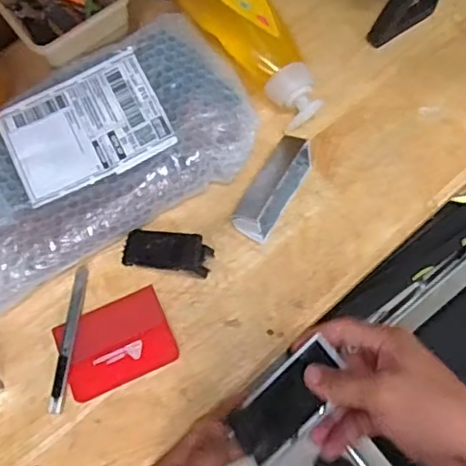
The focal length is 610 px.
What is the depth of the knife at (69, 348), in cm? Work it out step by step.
Opposite edges: (83, 264), (53, 414)
Physical size across the line of sight ≈ 14.3 cm
Apparent size = sqrt((83 - 53)^2 + (414 - 264)^2) = 153 px
Depth = focal length * physical size / apparent size = 610 * 14.3 / 153 = 57.0 cm
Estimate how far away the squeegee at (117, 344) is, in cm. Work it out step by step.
Opposite edges: (67, 385), (175, 337)
Physical size across the line of sight ≈ 10.9 cm
Apparent size = sqrt((175 - 67)^2 + (385 - 337)^2) = 118 px
Depth = focal length * physical size / apparent size = 610 * 10.9 / 118 = 56.3 cm
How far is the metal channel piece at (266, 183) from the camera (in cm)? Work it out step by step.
Opposite edges: (304, 139), (243, 235)
Physical size across the line of sight ≈ 11.2 cm
Apparent size = sqrt((304 - 243)^2 + (235 - 139)^2) = 114 px
Depth = focal length * physical size / apparent size = 610 * 11.2 / 114 = 59.9 cm
